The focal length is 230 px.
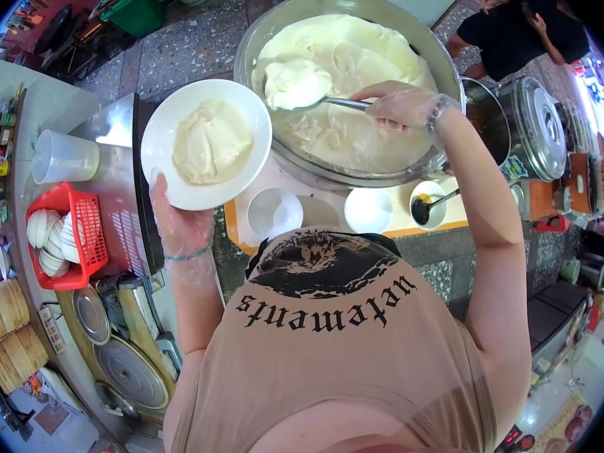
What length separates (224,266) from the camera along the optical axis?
1.442 m

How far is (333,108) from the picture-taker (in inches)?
15.44

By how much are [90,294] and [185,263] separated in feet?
2.346

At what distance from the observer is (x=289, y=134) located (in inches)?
15.90

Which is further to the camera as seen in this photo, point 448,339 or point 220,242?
point 220,242

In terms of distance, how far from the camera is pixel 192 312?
292 mm

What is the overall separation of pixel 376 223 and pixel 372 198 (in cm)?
9.0

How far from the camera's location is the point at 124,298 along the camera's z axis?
587 millimetres

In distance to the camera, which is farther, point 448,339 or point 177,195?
point 177,195

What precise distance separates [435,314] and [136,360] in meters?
0.945

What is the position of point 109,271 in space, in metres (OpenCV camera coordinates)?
(-0.756, 0.174, 0.669)

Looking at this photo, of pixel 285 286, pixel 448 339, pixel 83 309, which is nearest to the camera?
pixel 448 339

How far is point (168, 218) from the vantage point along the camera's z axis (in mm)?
242

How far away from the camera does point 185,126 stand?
0.894 feet

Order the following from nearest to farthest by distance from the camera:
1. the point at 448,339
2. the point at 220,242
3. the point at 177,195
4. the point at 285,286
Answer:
the point at 448,339 < the point at 285,286 < the point at 177,195 < the point at 220,242

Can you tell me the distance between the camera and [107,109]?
0.590 metres

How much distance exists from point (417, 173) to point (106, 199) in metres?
0.963

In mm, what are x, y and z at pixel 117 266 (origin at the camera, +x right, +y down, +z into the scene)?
(-700, 152, 670)

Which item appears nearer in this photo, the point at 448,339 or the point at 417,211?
the point at 448,339

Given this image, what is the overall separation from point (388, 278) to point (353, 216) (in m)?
0.533

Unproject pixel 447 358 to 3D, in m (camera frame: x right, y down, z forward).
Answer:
(0.134, 0.117, 0.154)

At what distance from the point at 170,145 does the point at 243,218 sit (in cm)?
53.2

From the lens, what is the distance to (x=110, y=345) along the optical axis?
582mm
